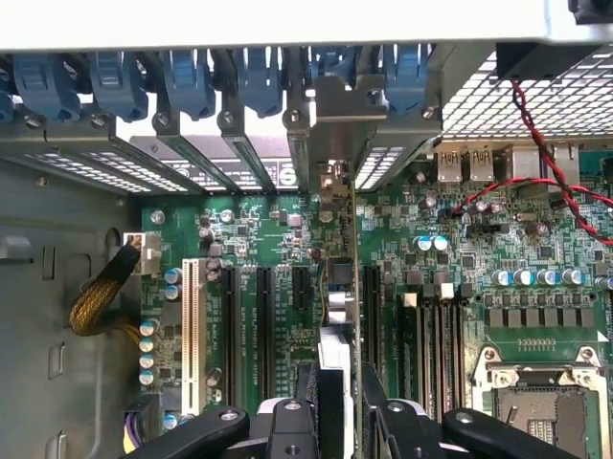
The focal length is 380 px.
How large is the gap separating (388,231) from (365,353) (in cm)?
7.2

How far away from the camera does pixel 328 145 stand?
13.2 cm

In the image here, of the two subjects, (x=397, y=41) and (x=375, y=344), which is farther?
(x=375, y=344)

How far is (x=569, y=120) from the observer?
0.162 meters

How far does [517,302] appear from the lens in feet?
0.717

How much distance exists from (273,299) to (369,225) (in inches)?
2.81

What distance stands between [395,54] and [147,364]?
20.1cm

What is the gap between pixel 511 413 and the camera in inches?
8.29

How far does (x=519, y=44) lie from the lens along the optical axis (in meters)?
0.087

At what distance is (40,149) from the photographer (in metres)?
0.124

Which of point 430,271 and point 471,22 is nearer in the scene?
point 471,22

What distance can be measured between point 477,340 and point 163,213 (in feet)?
0.657

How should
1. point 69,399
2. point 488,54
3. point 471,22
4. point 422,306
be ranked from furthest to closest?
point 422,306 > point 69,399 > point 488,54 > point 471,22

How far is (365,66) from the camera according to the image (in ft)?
0.364

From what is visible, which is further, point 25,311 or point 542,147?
point 25,311

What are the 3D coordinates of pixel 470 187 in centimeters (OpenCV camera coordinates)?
(9.8, -2.7, 22.3)

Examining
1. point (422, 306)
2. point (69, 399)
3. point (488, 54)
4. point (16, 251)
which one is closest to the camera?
point (488, 54)

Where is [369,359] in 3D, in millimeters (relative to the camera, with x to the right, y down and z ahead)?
(36, 71, 213)

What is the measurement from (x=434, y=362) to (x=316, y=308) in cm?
7.4

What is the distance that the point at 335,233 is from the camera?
0.225 metres

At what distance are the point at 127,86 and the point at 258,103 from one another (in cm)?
3.6

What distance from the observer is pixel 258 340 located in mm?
219

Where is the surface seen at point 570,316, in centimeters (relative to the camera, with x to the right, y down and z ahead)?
(15.0, 4.7, 21.1)
